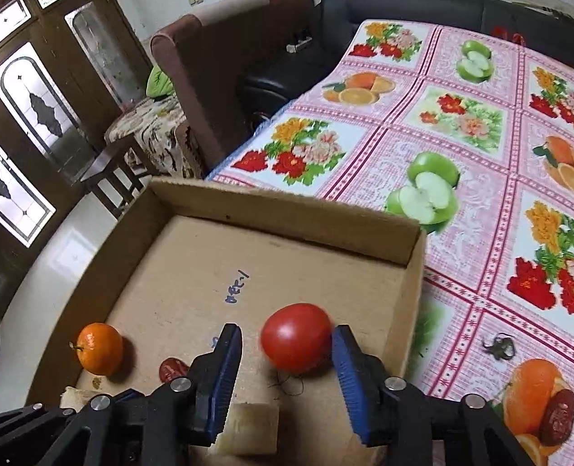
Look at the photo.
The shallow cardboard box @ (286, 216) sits 0.17 meters from the camera.
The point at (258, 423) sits 0.10 meters from the camera.
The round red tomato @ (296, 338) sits 0.11 meters from the camera.
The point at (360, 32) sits 0.32 meters from the camera.
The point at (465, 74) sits 0.24 meters from the camera.
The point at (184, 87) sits 1.02 meters from the camera.
